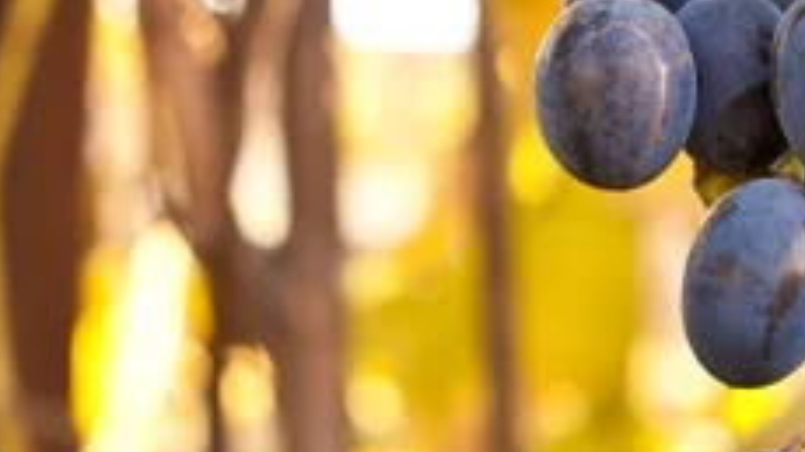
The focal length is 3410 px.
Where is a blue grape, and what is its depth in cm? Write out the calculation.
Pixel: (761, 282)
Endpoints: (729, 383), (792, 183)
Size in the image = √((792 − 729)² + (383 − 183)²) = 210 px
Physical size ≈ 2.2 cm
Distance from the camera = focal length × physical size ÷ size in the image = 3410 × 2.2 ÷ 210 = 35.7 cm
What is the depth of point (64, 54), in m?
0.867
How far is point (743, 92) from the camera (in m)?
0.367
